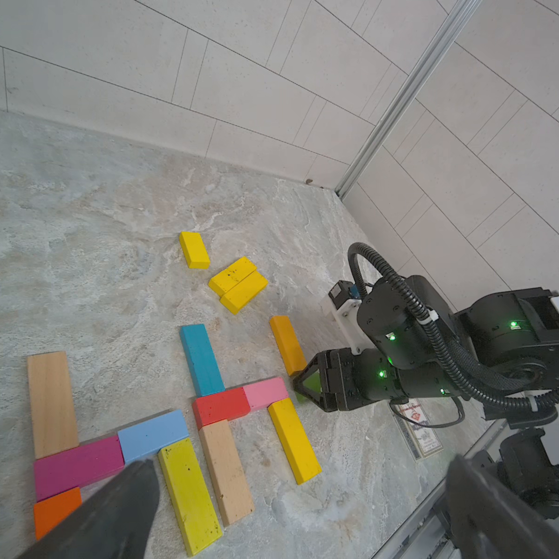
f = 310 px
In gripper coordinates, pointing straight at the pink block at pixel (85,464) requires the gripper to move down.
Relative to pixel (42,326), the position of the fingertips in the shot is lower.
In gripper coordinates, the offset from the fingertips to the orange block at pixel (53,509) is 18.9 cm left, 15.4 cm down and 7.9 cm forward.
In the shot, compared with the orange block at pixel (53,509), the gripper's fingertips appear higher.
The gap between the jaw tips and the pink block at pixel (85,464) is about 25.9 cm.
